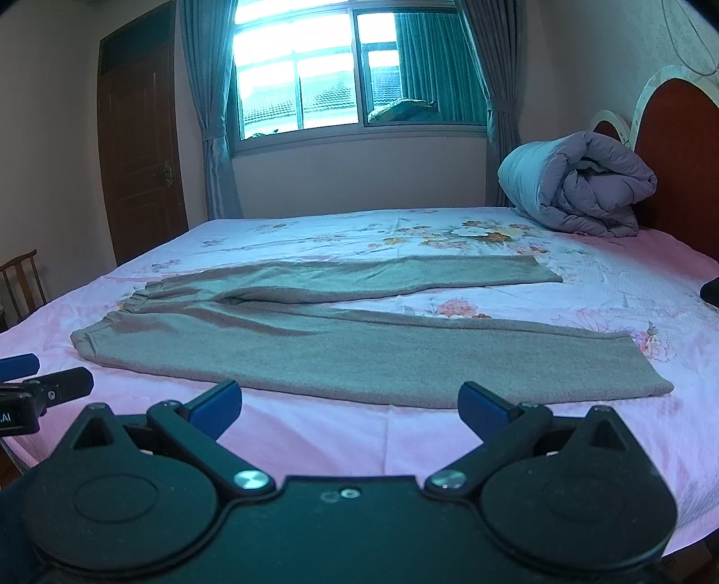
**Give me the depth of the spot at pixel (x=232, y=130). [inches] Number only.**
67.1

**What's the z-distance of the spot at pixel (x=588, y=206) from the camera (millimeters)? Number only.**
780

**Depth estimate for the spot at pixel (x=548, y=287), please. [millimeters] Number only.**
483

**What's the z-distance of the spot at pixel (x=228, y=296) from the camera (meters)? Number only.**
0.503

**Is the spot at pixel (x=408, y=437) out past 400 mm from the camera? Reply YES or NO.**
NO.

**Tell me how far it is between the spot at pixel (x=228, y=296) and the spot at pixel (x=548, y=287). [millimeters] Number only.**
516

